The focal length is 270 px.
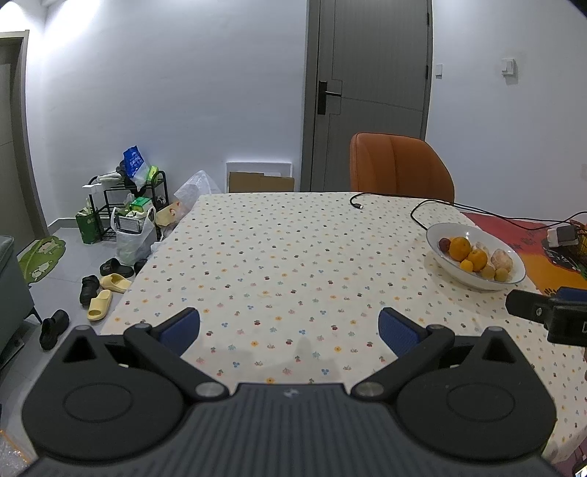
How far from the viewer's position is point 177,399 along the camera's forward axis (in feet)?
0.174

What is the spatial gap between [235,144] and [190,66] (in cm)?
66.3

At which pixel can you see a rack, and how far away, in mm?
(108, 188), 1663 mm

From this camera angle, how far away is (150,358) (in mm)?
69

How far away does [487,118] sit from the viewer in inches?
39.69

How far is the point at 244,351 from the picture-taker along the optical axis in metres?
0.268

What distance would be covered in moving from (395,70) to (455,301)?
1.770 m

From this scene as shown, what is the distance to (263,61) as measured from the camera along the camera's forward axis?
1.471 metres

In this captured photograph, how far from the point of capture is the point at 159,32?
4.261 ft

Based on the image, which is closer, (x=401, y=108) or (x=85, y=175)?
(x=401, y=108)

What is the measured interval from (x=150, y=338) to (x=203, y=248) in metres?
0.378

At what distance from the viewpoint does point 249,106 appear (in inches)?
63.83

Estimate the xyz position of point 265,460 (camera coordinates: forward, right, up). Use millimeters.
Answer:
(38, -5, -39)

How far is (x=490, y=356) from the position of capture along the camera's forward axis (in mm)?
75

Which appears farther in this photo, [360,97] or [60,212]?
[60,212]

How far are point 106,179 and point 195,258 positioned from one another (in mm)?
1750

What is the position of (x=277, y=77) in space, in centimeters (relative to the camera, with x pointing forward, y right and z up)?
(152.8, -8.8, 108.9)

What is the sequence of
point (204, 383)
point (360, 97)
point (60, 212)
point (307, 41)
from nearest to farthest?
point (204, 383), point (307, 41), point (360, 97), point (60, 212)
